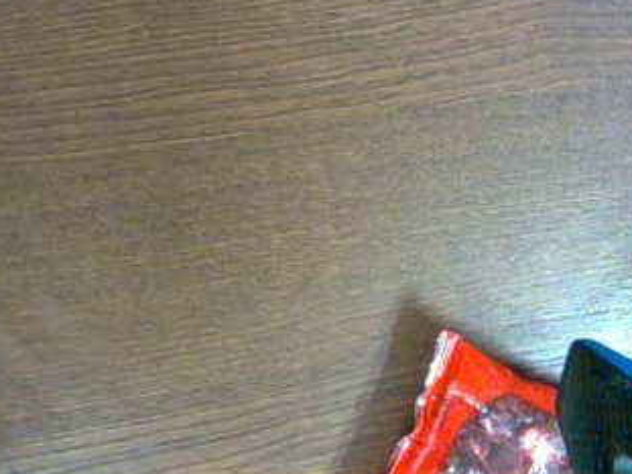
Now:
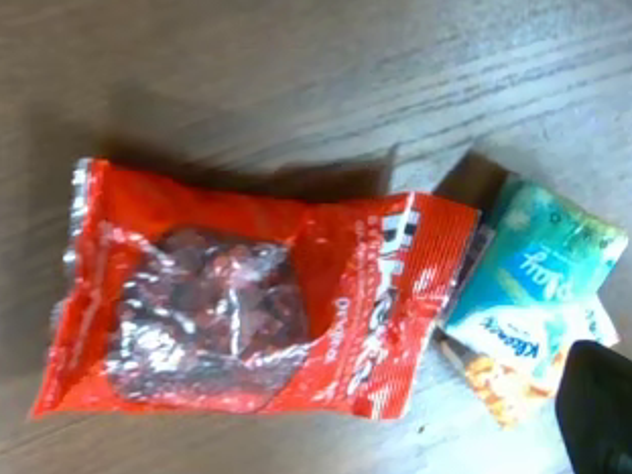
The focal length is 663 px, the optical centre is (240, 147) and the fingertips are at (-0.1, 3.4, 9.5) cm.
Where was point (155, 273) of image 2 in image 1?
[482, 429]
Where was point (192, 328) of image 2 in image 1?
out of view
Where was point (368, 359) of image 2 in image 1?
out of view
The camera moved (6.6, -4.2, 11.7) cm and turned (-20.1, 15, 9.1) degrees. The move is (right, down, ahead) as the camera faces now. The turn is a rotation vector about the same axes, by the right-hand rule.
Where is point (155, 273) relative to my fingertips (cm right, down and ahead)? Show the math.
Match in image 1: (482, 429)
Lens distortion: small
With the camera's turn undone = (482, 429) rotated by (20.1, -15, -9.1) degrees = (306, 149)
Shift in x = 306 - 155 = 151 px
Pixels from centre = 306 - 240 = 66 px
Depth = (focal length · move right - pixels from centre · move ahead) / shift = (663 · 6.6 - 66 · 11.7) / 151 = (4375.8 - 772.2) / 151 = 3603.6 / 151 = 23.9 cm
Right of the camera = (x - centre x) · depth / focal length = (155 - 240) · 23.9 / 663 = -3.1 cm
Down from the camera = (y - centre y) · depth / focal length = (273 - 147) · 23.9 / 663 = 4.5 cm
From the fingertips = (right, down, depth) - fingertips = (-3.1, 4.5, 23.9) - (-0.1, 3.4, 9.5) = (-3.0, 1.1, 14.4) cm
Between the fingers? no
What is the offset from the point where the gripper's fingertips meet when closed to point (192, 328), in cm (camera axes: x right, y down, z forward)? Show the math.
Match in image 1: out of view, so can't triangulate
Estimated depth ≈ 24.2 cm
Right of the camera = (x - centre x) · depth / focal length = (192 - 240) · 24.2 / 663 = -1.8 cm
Down from the camera = (y - centre y) · depth / focal length = (328 - 147) · 24.2 / 663 = 6.6 cm
From the fingertips = (right, down, depth) - fingertips = (-1.8, 6.6, 24.2) - (-0.1, 3.4, 9.5) = (-1.7, 3.2, 14.7) cm
Between the fingers? no
